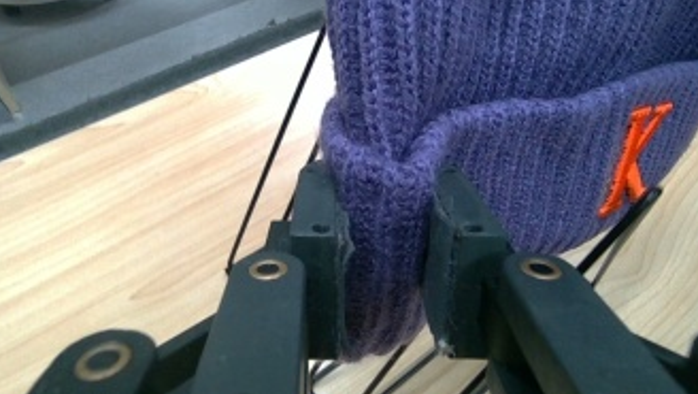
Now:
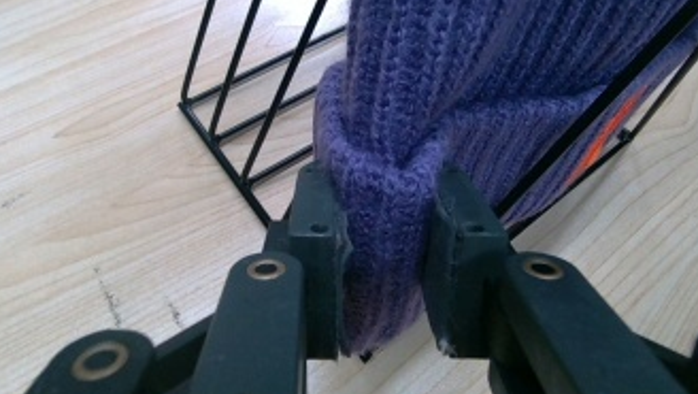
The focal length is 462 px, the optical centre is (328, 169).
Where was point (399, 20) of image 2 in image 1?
moved
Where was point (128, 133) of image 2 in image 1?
[187, 294]
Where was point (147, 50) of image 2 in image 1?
[200, 217]
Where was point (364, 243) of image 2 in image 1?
on the gripper
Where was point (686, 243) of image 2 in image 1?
hidden
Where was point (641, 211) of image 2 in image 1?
hidden
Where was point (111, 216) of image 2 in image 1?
hidden
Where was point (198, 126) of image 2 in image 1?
hidden
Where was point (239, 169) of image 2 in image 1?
hidden
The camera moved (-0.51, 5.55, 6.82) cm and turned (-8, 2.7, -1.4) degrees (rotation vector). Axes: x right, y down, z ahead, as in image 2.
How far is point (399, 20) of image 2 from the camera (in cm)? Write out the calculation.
In image 1: it moved, so can't triangulate
Depth ~ 7.3 cm
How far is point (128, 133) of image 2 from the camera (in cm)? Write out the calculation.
In image 1: (187, 294)
Lens distortion: small
With the camera's turn undone = (187, 294) rotated by (8, -2.7, 1.4) degrees = (165, 225)
Disparity in y = 225 - 133 = 92 px
Pixels from centre = 225 - 169 = 56 px
Depth = (focal length * move down - pixels from centre * move ahead) / disparity = (462 * 5.55 - 56 * 6.82) / 92 = (2564.1 - 381.92) / 92 = 2182.18 / 92 = 23.7 cm
